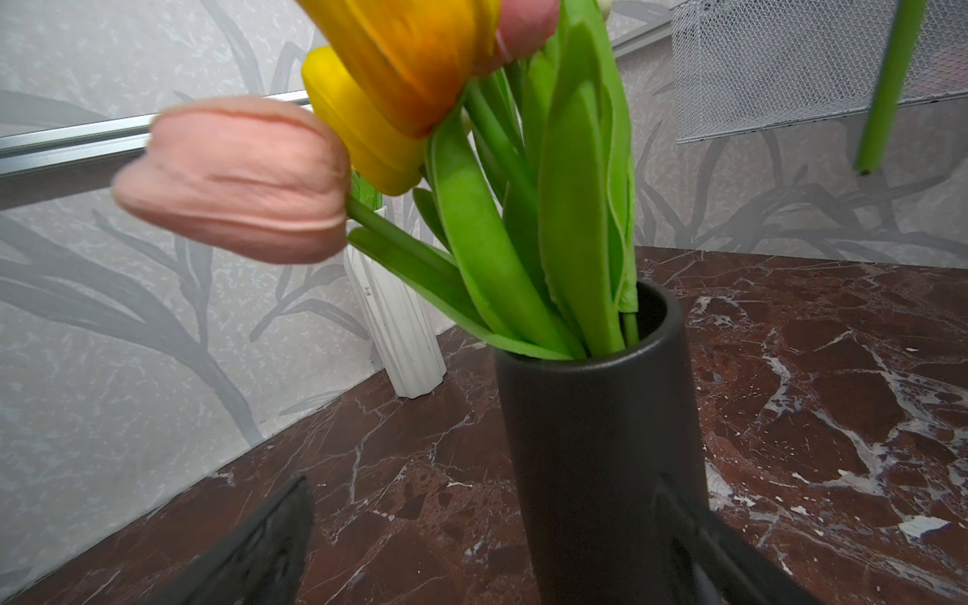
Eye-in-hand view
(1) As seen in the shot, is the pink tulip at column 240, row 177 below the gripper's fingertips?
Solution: no
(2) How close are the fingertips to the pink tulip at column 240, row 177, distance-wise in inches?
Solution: 4
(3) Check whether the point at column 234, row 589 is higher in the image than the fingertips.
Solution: no
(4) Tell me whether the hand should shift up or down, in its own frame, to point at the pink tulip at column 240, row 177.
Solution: up
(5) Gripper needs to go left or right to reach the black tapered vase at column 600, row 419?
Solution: right
